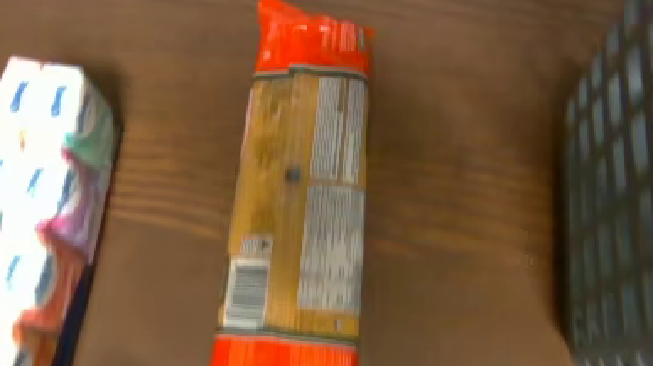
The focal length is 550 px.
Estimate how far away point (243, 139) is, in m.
0.409
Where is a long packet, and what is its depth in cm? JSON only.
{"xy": [284, 361], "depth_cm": 32.5}
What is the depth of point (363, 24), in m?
0.439
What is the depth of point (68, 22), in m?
0.450
